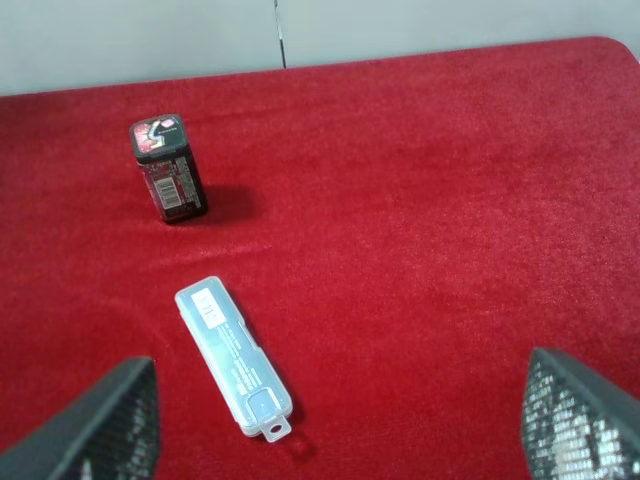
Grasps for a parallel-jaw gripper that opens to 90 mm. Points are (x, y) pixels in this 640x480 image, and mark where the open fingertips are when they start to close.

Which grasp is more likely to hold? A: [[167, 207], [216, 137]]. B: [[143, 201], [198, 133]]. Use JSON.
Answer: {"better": "B", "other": "slips"}

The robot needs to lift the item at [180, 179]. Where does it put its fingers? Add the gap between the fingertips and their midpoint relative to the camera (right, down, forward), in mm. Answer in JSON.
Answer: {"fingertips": [[128, 174], [206, 153]], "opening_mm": 64, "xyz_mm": [-122, -65, 492]}

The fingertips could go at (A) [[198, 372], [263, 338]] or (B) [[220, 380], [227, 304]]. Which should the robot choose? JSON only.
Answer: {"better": "A", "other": "too_narrow"}

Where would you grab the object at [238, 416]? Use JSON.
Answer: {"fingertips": [[195, 379], [270, 339]]}

